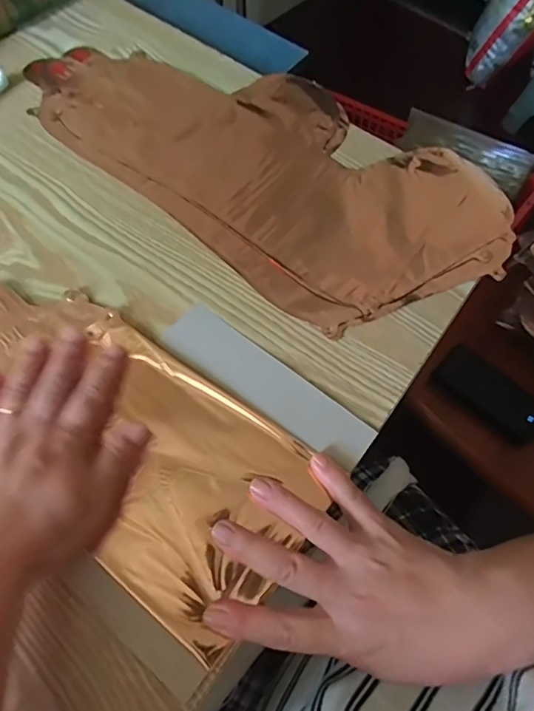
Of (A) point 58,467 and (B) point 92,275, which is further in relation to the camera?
(B) point 92,275

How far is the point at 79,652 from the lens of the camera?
27.3 centimetres

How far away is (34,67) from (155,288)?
29.4 centimetres

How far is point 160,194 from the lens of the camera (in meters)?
0.423

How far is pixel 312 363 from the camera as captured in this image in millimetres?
359

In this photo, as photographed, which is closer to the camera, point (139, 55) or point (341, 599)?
point (341, 599)

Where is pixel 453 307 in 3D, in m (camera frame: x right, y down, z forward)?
(0.146, -0.038, 0.388)

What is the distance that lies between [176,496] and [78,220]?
24.3cm

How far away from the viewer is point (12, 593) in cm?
24.2

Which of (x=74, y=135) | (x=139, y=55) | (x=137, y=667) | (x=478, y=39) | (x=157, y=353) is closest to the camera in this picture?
(x=137, y=667)

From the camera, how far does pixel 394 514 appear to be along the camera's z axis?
50.6cm

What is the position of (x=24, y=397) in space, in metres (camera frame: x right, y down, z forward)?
(-0.156, 0.027, 0.317)

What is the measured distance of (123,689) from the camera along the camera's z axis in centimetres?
26.5

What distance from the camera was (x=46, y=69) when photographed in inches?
19.20

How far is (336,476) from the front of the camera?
0.312m

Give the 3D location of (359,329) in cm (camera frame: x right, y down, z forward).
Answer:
(7.0, -2.0, 37.3)

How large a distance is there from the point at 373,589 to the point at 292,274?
0.754 ft

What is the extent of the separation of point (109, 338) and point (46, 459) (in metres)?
0.102

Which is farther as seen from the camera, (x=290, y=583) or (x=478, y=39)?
(x=478, y=39)

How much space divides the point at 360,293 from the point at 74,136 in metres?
0.297

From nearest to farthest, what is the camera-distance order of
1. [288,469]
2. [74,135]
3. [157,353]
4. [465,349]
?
[288,469] < [157,353] < [74,135] < [465,349]

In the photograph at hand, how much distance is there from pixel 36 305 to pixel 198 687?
27.3 cm

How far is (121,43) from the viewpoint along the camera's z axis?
51.3cm
